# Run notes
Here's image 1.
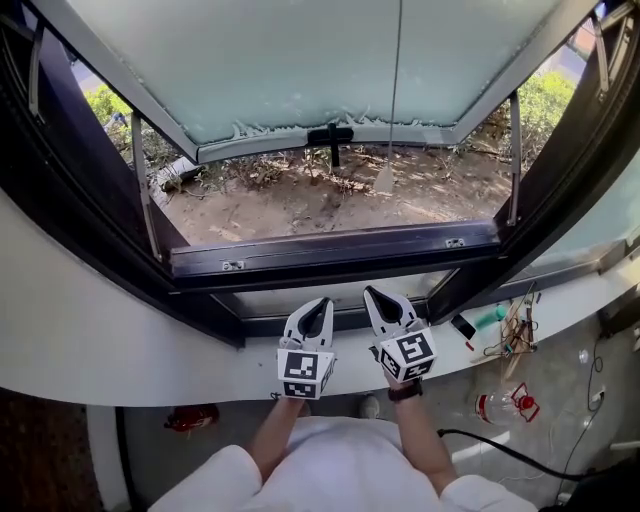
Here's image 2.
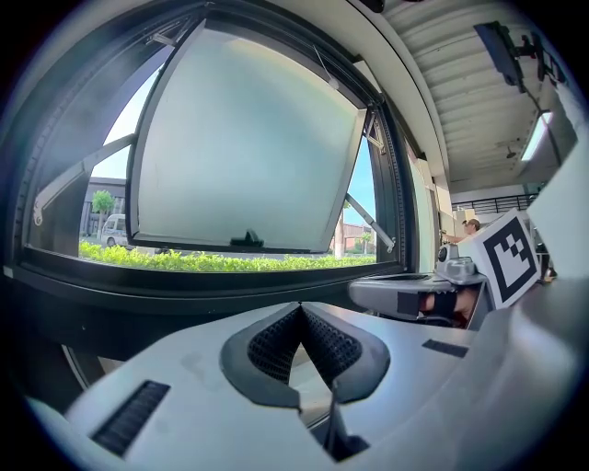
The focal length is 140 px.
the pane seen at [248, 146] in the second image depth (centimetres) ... 38.8
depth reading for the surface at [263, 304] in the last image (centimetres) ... 13.4
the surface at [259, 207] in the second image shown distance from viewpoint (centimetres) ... 47.0
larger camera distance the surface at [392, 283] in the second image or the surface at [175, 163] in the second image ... surface at [175, 163] in the second image
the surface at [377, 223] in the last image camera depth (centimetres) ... 50.9
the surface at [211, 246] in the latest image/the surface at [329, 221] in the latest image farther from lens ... surface at [329, 221] in the latest image
